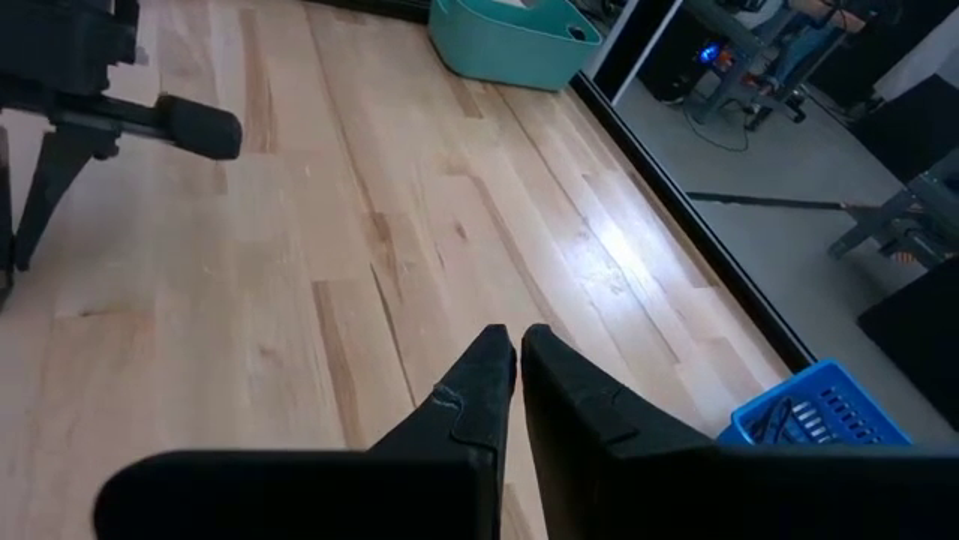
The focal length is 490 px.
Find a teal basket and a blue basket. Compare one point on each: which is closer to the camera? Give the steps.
Teal basket: pixel (507, 44), depth ~ 55.3 cm
Blue basket: pixel (836, 414), depth ~ 37.7 cm
Depths: 37.7 < 55.3
Closer to the camera: blue basket
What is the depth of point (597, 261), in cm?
44.7
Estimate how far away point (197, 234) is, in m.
0.313
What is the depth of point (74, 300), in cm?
25.9
